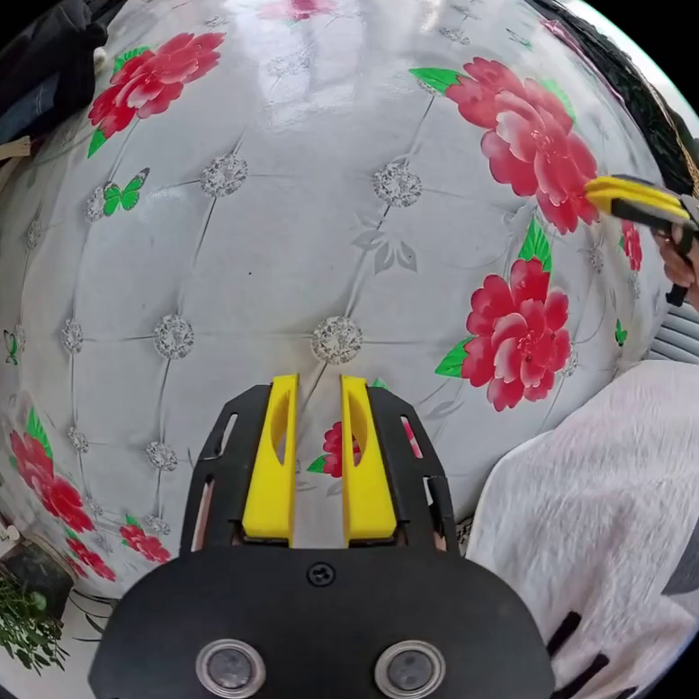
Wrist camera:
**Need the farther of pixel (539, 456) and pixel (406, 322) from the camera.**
pixel (539, 456)

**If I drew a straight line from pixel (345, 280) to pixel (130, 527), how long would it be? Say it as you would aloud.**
four hundred eighty-one millimetres

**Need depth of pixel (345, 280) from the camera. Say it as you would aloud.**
two hundred thirteen millimetres

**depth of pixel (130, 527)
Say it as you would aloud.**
two hundred thirty-seven millimetres

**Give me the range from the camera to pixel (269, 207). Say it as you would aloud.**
one hundred ninety-two millimetres

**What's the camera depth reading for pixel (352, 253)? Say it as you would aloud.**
two hundred nine millimetres

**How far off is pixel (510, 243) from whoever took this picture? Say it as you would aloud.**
two hundred twenty-one millimetres

